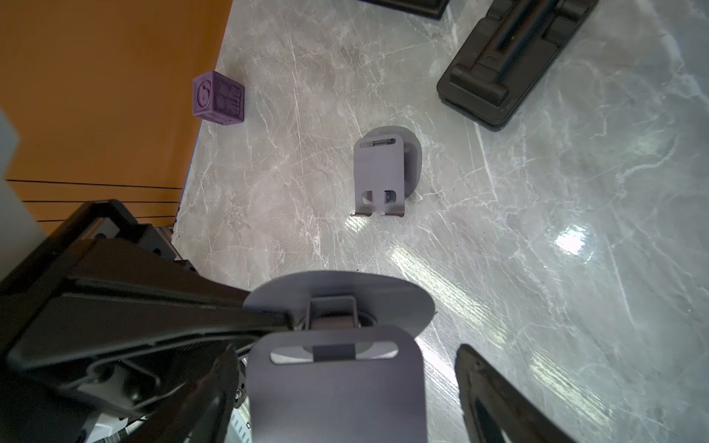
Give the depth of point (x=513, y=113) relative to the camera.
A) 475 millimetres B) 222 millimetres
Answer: B
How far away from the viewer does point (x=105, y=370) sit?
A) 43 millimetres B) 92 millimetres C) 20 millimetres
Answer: B
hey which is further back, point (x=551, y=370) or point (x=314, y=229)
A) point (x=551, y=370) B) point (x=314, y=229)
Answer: B
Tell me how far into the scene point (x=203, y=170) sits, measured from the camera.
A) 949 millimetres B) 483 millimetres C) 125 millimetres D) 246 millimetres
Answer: B
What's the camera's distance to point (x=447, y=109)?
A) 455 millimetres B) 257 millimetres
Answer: B
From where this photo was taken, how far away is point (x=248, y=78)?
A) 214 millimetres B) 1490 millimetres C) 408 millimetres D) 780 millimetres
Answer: C
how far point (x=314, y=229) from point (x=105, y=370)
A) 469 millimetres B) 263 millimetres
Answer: B
